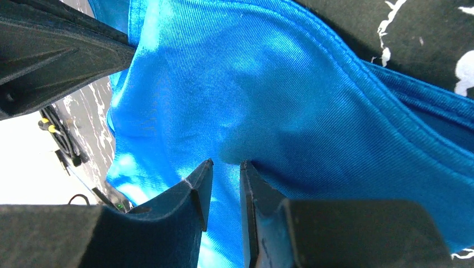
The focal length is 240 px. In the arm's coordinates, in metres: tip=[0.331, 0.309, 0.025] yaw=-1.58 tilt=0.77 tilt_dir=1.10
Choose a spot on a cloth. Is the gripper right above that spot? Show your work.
Cloth: pixel (246, 86)
Spot straight below the gripper: (233, 158)
Gap right in the image ≈ 0.010 m
Gap up in the image ≈ 0.051 m
Image right, in the arm's axes = (cos(yaw), sin(yaw)) = (cos(-1.58), sin(-1.58)) = (-0.009, -1.000)
Image up, in the arm's axes = (-sin(yaw), cos(yaw)) = (1.000, -0.009)
Move = gap right × image right + gap up × image up = 0.010 × (-0.009, -1.000) + 0.051 × (1.000, -0.009) = (0.051, -0.010) m
Target = tip + move = (0.331, 0.309) + (0.051, -0.010) = (0.382, 0.299) m
Length of the move = √(0.051² + (-0.010)²) = 0.052 m
Lined up (within 0.02 m)? 0.052 ≥ 0.02, so no
